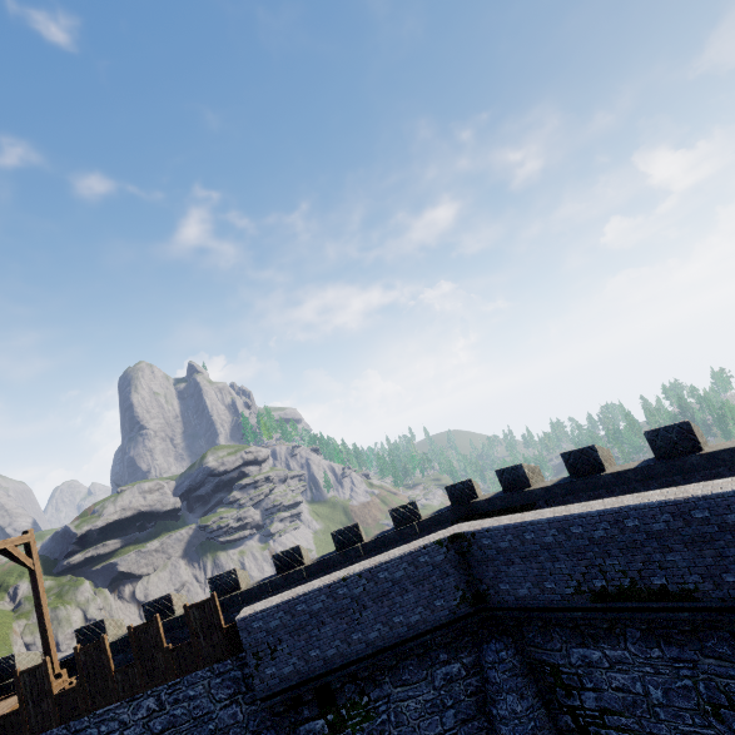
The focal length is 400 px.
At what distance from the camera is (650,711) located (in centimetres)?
1070

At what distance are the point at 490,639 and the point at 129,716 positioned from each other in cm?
1258

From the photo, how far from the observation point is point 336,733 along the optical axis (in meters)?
13.2

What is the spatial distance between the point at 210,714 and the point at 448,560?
31.5 feet

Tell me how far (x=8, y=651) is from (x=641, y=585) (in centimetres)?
8123

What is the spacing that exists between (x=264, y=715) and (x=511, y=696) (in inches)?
325

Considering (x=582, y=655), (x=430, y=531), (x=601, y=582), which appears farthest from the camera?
(x=430, y=531)

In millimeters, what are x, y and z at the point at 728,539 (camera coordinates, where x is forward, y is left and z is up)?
(8953, -8352, -4022)

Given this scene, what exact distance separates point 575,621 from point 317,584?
8.38 metres

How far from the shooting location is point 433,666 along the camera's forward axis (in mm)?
13576

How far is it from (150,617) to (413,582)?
40.3 feet

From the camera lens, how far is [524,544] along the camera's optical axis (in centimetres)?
1232

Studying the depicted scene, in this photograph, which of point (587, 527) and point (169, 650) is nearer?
point (587, 527)

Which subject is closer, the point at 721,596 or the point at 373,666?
the point at 721,596

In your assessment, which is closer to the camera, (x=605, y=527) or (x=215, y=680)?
(x=605, y=527)

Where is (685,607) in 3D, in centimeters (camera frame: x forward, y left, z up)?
(958, -790, -602)

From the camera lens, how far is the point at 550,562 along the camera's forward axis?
38.7ft

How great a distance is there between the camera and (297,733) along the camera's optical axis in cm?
1327

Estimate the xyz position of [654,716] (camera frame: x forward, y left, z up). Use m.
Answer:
(10.65, -7.96, -9.74)

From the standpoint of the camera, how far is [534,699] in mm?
12362

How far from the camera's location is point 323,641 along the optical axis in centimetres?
1342

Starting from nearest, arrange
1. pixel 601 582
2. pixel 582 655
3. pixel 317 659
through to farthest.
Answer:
1. pixel 601 582
2. pixel 582 655
3. pixel 317 659

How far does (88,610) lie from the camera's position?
70318 millimetres
